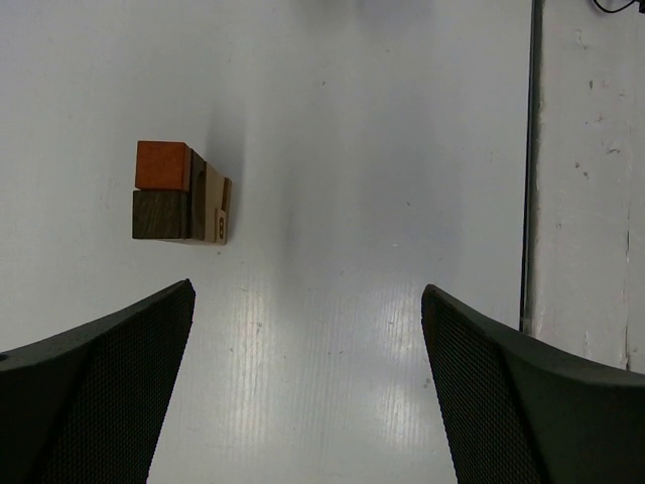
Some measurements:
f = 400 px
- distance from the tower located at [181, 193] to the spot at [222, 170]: 12.2 cm
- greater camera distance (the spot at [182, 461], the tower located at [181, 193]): The spot at [182, 461]
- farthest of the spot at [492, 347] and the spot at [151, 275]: The spot at [151, 275]
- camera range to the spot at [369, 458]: 35.7 cm
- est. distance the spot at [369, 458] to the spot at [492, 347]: 32.0 cm
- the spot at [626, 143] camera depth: 37.0 cm
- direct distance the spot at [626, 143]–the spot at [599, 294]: 14.6 cm
